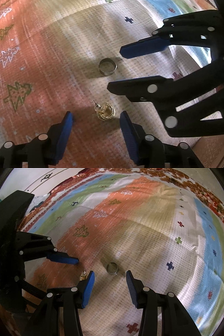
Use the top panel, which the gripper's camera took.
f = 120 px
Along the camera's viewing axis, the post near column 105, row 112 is 12 cm out.
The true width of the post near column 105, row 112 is 2 cm.
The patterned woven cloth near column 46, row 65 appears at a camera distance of 14 cm.
